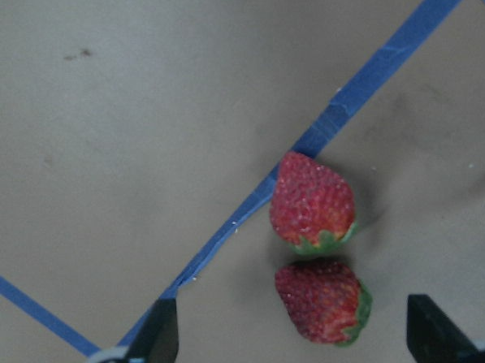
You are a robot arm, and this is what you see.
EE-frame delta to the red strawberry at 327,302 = Right: 1.3 cm; up: 1.0 cm; back: 1.8 cm
